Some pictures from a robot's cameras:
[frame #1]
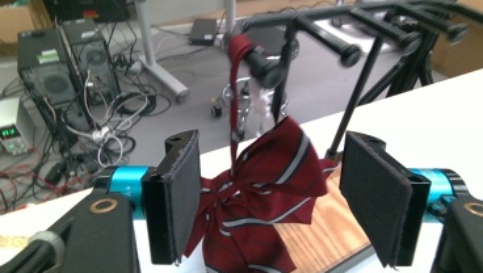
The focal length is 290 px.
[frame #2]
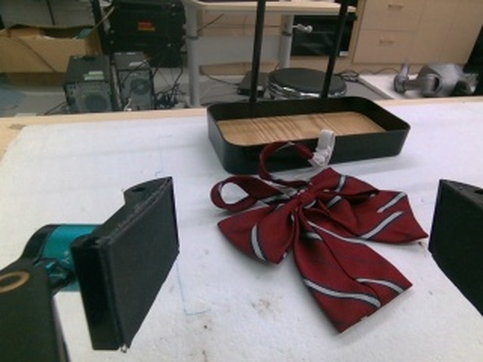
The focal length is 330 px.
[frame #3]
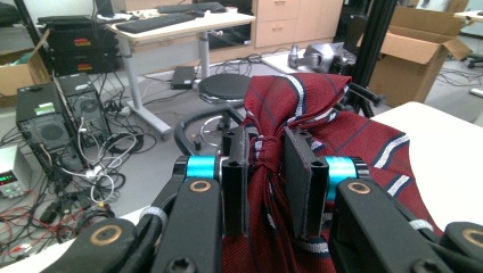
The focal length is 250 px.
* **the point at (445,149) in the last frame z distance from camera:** 48.3 centimetres
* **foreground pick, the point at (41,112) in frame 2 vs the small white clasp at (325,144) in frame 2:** the small white clasp at (325,144) in frame 2
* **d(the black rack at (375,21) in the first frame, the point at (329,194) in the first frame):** 18.2 centimetres
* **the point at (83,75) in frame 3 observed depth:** 147.4 centimetres
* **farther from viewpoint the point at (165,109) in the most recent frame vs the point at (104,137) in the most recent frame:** the point at (165,109) in the most recent frame
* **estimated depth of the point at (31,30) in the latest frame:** 201.4 centimetres
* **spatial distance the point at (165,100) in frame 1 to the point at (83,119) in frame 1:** 42.6 centimetres
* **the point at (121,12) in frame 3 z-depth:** 141.0 centimetres
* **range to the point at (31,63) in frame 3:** 179.7 centimetres
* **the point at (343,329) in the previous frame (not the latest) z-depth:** 17.2 centimetres
